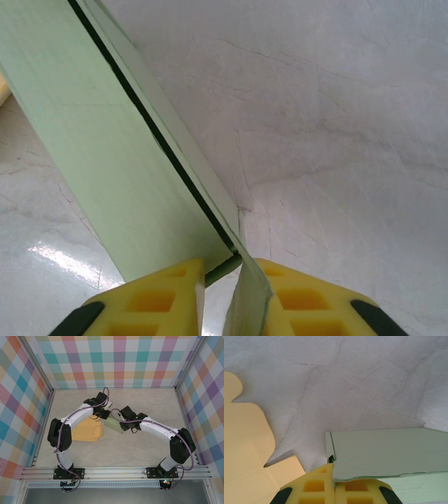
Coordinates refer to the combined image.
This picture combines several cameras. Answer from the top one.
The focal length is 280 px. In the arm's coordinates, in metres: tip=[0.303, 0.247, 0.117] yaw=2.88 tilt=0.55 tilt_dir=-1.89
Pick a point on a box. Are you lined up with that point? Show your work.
Box: at (91, 154)
Going straight down, the gripper lands at: (225, 272)
Offset right in the picture ≈ -0.048 m
Offset up in the picture ≈ 0.042 m
Picture right, in the arm's axes = (cos(yaw), sin(yaw)) = (cos(2.88), sin(2.88)) = (-0.966, 0.259)
Picture up, in the arm's axes = (-sin(yaw), cos(yaw)) = (-0.259, -0.966)
Move = offset right · picture right + offset up · picture up = -0.048 · (-0.966, 0.259) + 0.042 · (-0.259, -0.966) = (0.035, -0.053) m
Goal = tip + move = (0.303, 0.247) + (0.035, -0.053) = (0.338, 0.194) m
Distance to move = √(0.035² + (-0.053)²) = 0.064 m
Lined up (within 0.02 m)? 0.064 ≥ 0.02, so no
